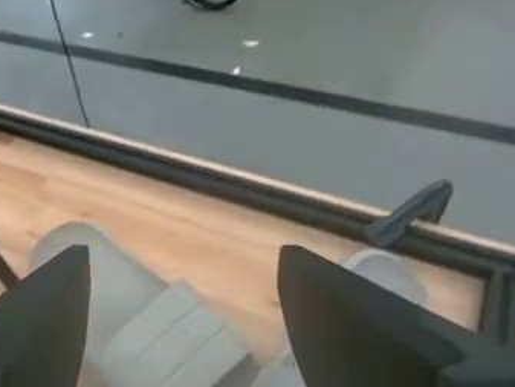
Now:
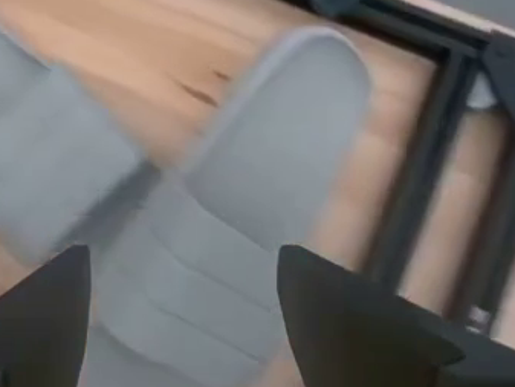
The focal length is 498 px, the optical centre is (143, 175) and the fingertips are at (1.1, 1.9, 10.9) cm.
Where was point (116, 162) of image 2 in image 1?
[228, 351]
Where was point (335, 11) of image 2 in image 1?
[387, 242]
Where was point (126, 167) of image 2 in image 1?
[236, 356]
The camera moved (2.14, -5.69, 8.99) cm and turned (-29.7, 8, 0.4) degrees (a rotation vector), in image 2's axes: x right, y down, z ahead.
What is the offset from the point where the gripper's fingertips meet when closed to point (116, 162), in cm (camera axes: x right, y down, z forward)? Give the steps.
In image 1: (228, 351)
Lens distortion: small
With the camera's turn undone = (228, 351) rotated by (29.7, -8, -0.4) degrees = (154, 84)
Disparity in y = 84 - 162 = -78 px
Pixels from centre = 84 - 175 = -91 px
Depth = (focal length · move down - pixels from centre · move ahead) / disparity = (498 · (-5.69) - (-91) · 8.99) / (-78) = (-2833.62 - (-818.09)) / (-78) = -2015.53 / (-78) = 25.8 cm
Right of the camera = (x - centre x) · depth / focal length = (116 - 143) · 25.8 / 498 = -1.4 cm
Down from the camera = (y - centre y) · depth / focal length = (162 - 175) · 25.8 / 498 = -0.7 cm
From the fingertips = (right, down, depth) - fingertips = (-1.4, -0.7, 25.8) - (1.1, 1.9, 10.9) = (-2.5, -2.6, 14.9) cm
If I closed now, would that point be between the fingertips? no
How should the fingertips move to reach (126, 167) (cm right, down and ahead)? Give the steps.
In image 1: (236, 356)
Lens distortion: small
With the camera's turn undone = (236, 356) rotated by (29.7, -8, -0.4) degrees = (162, 88)
Disparity in y = 88 - 167 = -79 px
Pixels from centre = 88 - 175 = -87 px
Depth = (focal length · move down - pixels from centre · move ahead) / disparity = (498 · (-5.69) - (-87) · 8.99) / (-79) = (-2833.62 - (-782.13)) / (-79) = -2051.49 / (-79) = 26.0 cm
Right of the camera = (x - centre x) · depth / focal length = (126 - 143) · 26.0 / 498 = -0.9 cm
Down from the camera = (y - centre y) · depth / focal length = (167 - 175) · 26.0 / 498 = -0.4 cm
From the fingertips = (right, down, depth) - fingertips = (-0.9, -0.4, 26.0) - (1.1, 1.9, 10.9) = (-2.0, -2.3, 15.1) cm
If I closed now, would that point be between the fingertips? no
